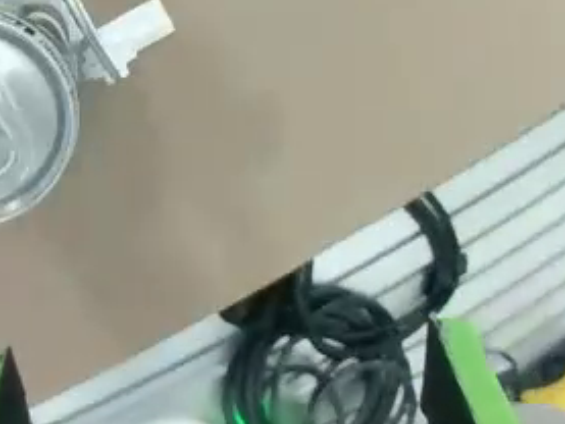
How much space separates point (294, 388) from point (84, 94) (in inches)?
12.32

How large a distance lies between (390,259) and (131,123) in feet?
0.952

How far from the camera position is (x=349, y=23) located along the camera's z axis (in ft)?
1.116

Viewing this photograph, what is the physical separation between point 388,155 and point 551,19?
0.386 feet

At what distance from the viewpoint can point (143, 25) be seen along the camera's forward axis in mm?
310

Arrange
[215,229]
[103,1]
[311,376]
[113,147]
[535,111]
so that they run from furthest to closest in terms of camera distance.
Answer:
[311,376] > [535,111] > [215,229] > [113,147] > [103,1]

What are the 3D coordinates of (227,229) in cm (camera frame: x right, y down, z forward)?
(-2.7, 0.9, 35.9)

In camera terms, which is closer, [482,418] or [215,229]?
[482,418]

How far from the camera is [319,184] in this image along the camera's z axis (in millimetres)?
364

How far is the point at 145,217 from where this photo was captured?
34.5 centimetres

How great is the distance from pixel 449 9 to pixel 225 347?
0.301 meters

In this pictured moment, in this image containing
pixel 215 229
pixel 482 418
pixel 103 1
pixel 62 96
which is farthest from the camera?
pixel 215 229

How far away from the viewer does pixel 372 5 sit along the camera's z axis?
0.340 metres

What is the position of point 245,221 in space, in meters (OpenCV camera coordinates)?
(-0.018, 0.005, 0.360)

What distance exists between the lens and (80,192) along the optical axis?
0.332 metres

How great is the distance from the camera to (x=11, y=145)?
173 millimetres

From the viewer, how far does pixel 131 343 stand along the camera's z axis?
367mm

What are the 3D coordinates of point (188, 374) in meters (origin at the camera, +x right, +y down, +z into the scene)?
(-0.068, 0.122, 0.538)

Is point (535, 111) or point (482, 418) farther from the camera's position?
point (535, 111)

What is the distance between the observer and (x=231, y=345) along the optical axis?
1.768 feet

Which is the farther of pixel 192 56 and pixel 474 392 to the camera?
pixel 192 56

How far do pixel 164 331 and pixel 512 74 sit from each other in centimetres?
22.6

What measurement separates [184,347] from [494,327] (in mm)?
265
